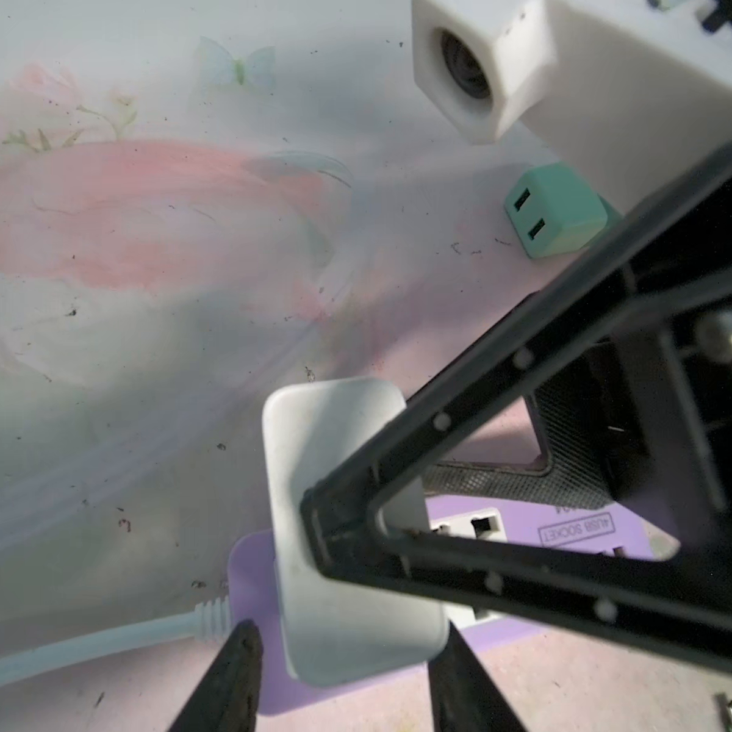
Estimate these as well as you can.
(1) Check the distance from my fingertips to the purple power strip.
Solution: 0.040 meters.
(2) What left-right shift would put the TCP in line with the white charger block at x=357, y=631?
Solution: 0.003 meters to the right.
